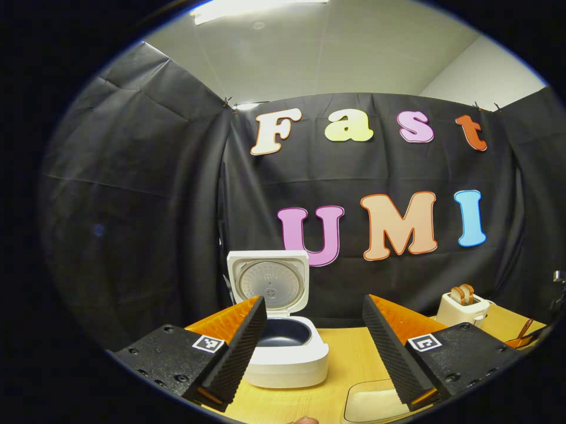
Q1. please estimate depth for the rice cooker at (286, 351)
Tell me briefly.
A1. Somewhere near 0.294 m.

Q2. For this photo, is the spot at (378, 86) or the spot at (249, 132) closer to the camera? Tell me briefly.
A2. The spot at (249, 132) is nearer the lens.

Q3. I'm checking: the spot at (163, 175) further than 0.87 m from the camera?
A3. no

